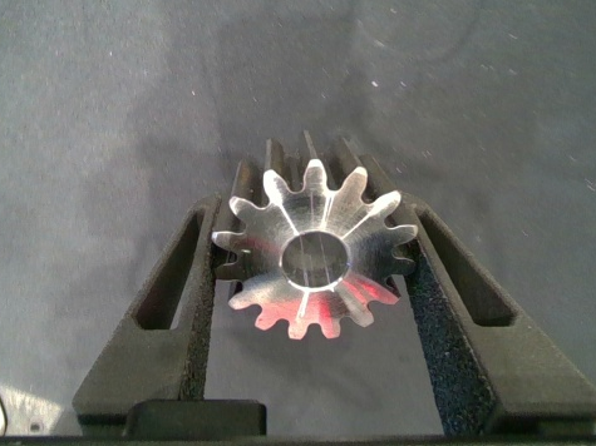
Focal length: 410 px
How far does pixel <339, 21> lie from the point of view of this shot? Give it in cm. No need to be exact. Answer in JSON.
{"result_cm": 13}
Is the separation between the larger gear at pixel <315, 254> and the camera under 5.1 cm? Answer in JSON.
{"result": false}
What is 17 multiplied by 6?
It is 102
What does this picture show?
A shiny metal gear with a round centre is held between two black gripper fingers above a dark grey surface.
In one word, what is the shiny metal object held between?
Fingers
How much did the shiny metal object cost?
The photo can't tell its price.
